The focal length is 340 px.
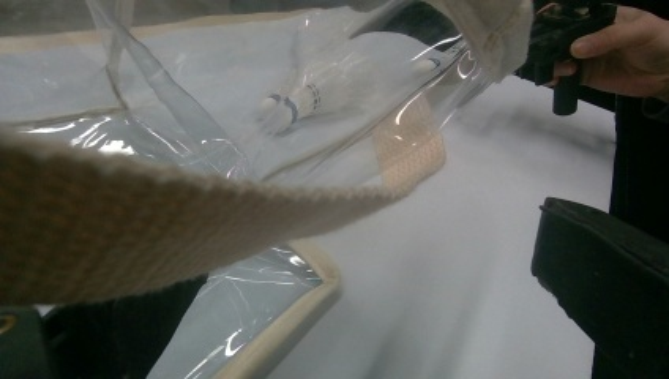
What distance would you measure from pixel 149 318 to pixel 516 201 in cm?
28.3

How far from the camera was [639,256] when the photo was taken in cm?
6.3

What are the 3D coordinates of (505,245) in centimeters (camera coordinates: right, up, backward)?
(11.8, -3.8, -23.5)

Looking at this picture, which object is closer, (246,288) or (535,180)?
(246,288)

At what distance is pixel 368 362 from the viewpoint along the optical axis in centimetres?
15.6

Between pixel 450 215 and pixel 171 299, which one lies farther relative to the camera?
pixel 450 215

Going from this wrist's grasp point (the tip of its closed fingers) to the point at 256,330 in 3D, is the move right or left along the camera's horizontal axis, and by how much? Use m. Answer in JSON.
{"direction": "left", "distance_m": 0.045}

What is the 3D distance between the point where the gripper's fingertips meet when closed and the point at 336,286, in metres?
0.078

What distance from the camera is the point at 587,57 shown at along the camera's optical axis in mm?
311

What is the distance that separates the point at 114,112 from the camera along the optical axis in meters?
0.273

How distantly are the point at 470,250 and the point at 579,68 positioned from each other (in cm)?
25.6

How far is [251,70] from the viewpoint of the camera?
38.5 centimetres

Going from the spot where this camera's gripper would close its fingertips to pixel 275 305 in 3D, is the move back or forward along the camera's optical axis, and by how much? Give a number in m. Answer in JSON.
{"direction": "forward", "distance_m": 0.051}

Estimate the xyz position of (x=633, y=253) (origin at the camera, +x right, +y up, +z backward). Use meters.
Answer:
(0.056, -0.012, -0.064)

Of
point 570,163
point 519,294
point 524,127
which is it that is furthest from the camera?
point 524,127

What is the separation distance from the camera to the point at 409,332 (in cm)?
17.2

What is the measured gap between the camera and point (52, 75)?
30.2cm

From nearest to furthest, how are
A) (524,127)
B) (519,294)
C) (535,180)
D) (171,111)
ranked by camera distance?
(519,294)
(171,111)
(535,180)
(524,127)

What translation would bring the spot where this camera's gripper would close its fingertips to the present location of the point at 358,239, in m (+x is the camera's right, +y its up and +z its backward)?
(0.005, -0.024, -0.101)

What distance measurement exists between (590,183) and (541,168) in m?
0.045

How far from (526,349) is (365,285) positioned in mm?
89

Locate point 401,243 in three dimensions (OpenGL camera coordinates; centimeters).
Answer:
(4.2, -3.5, -21.8)

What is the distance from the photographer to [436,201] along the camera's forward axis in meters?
0.260

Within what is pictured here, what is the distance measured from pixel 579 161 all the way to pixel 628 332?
35.8cm

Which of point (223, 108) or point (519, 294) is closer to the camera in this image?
point (519, 294)

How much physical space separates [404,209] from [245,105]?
0.182 metres

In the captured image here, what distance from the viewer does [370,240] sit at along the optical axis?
0.708 ft
